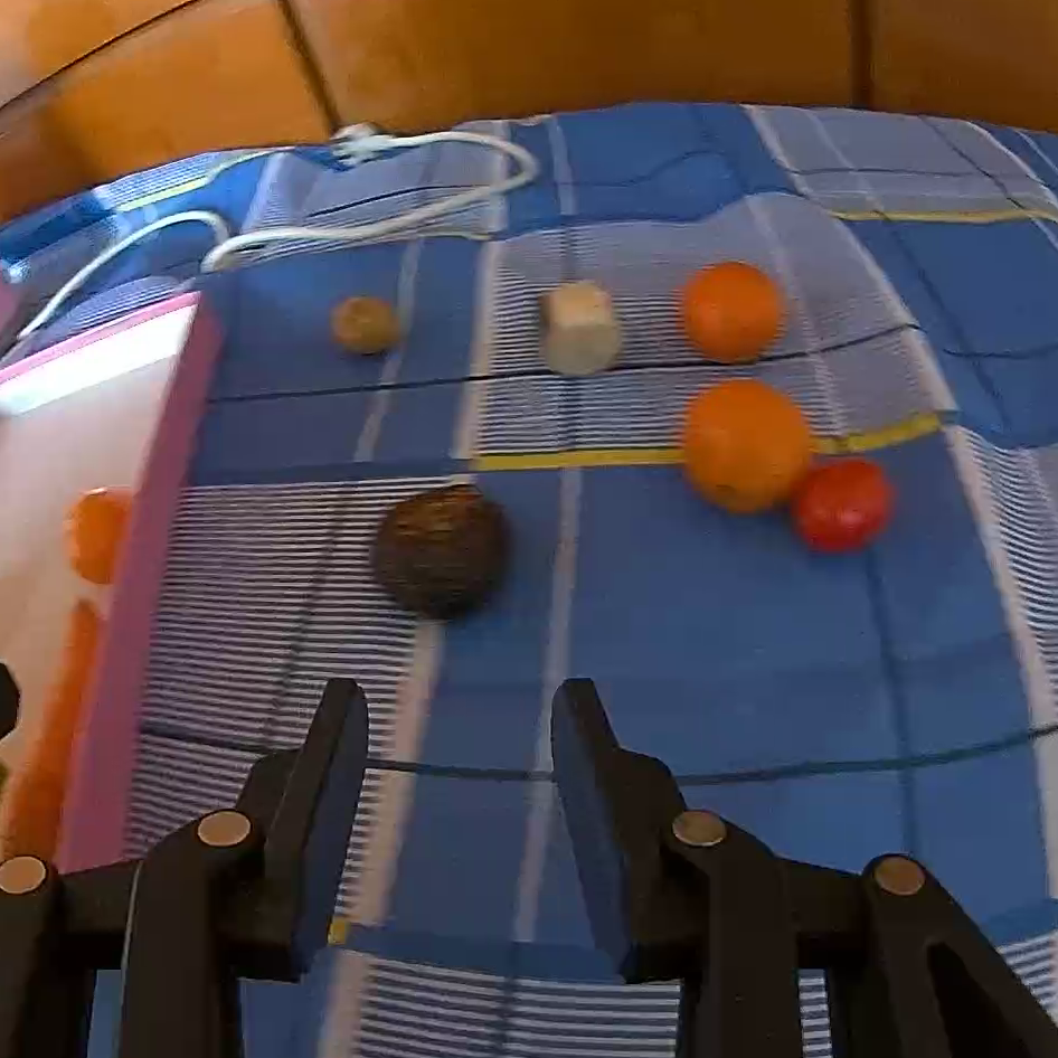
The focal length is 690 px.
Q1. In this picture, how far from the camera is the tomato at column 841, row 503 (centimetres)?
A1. Looks like 16.8 centimetres.

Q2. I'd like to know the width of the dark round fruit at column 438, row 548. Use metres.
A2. About 0.041 metres, judging by the image.

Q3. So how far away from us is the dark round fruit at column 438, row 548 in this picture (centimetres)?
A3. The dark round fruit at column 438, row 548 sits about 19.1 centimetres away.

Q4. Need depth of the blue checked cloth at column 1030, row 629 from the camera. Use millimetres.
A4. Depth: 137 millimetres.

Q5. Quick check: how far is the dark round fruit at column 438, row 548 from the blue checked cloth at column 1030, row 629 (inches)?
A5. 6.7 inches or so.

